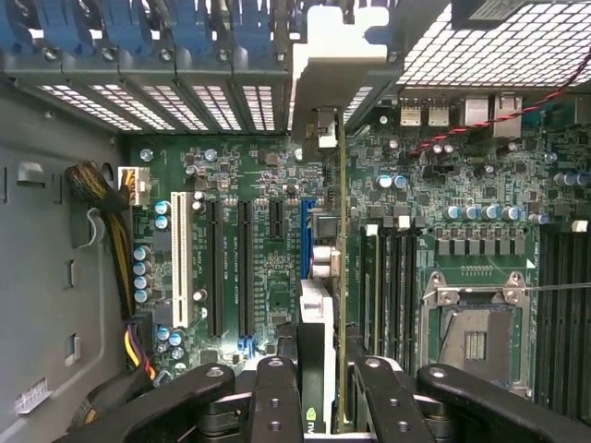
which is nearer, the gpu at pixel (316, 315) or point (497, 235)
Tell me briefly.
The gpu at pixel (316, 315) sits closer.
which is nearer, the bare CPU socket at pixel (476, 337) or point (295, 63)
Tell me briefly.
Point (295, 63) sits closer.
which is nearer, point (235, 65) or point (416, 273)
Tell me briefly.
Point (235, 65) sits closer.
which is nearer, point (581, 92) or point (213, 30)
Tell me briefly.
Point (213, 30) sits closer.
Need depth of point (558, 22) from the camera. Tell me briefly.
Close to 135 mm.
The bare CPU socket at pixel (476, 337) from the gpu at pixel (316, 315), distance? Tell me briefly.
It comes to 173 mm.
